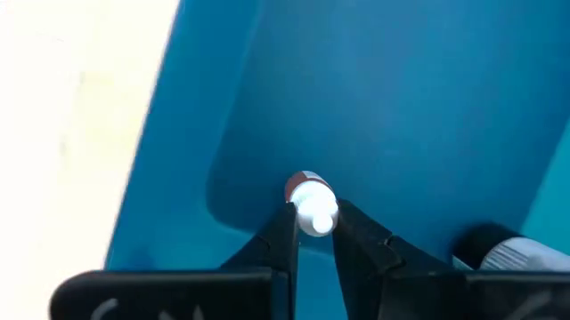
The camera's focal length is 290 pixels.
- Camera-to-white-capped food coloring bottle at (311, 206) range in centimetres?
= 9
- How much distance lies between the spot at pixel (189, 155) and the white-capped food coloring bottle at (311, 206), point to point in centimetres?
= 7
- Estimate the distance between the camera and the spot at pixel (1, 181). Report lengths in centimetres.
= 13
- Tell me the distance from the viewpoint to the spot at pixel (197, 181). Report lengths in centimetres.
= 13
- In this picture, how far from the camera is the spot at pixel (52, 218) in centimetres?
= 13
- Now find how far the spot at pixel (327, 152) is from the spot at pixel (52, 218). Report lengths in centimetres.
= 13
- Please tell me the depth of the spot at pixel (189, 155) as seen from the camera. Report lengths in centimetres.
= 13
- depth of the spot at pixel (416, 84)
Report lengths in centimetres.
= 14
